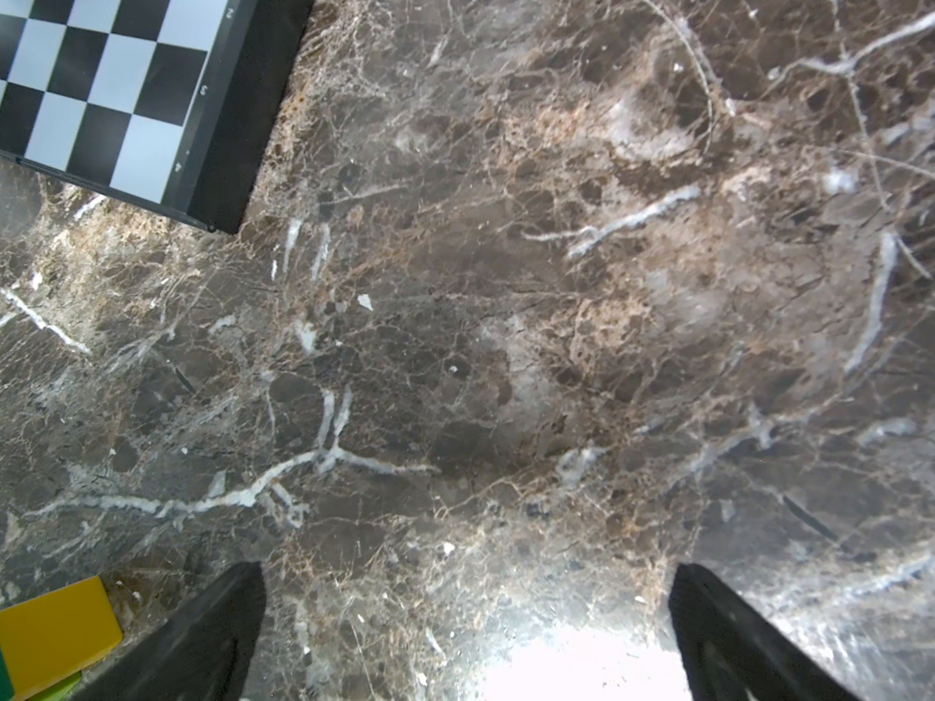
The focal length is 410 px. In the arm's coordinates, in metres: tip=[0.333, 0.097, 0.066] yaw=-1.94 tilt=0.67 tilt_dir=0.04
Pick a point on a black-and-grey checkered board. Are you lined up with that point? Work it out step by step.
Black-and-grey checkered board: pixel (52, 63)
Spot straight below the gripper: (514, 517)
Error right in the image ≈ -0.219 m
Error up in the image ≈ 0.190 m
Image right, in the arm's axes = (cos(yaw), sin(yaw)) = (cos(-1.94), sin(-1.94)) = (-0.361, -0.933)
Image up, in the arm's axes = (-sin(yaw), cos(yaw)) = (0.933, -0.361)
Move = error right × image right + error up × image up = -0.219 × (-0.361, -0.933) + 0.190 × (0.933, -0.361) = (0.256, 0.136) m
Goal = tip + move = (0.333, 0.097) + (0.256, 0.136) = (0.589, 0.233) m
Length of the move = √(0.256² + 0.136²) = 0.290 m
Lined up (within 0.02 m)? 0.290 ≥ 0.02, so no
